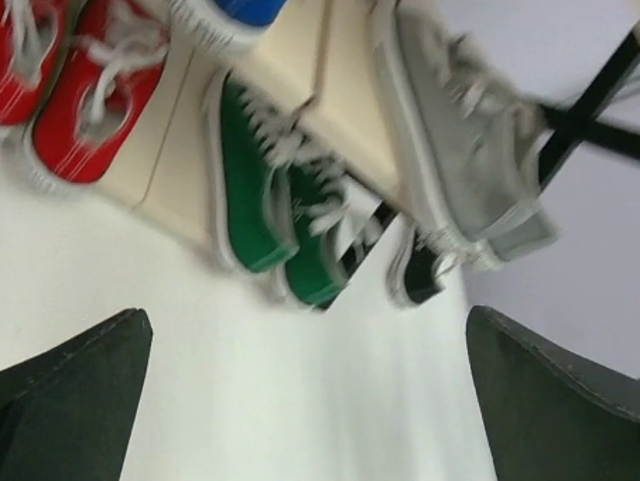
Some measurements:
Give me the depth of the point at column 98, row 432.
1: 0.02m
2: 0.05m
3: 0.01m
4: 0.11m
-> 4
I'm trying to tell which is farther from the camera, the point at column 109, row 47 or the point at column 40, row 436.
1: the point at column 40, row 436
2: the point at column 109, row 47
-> 2
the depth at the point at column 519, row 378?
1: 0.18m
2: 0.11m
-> 2
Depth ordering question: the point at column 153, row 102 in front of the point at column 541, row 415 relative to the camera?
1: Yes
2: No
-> 2
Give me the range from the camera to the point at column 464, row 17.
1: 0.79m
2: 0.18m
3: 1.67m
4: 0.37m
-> 1
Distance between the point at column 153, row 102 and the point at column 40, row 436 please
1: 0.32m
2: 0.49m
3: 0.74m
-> 2
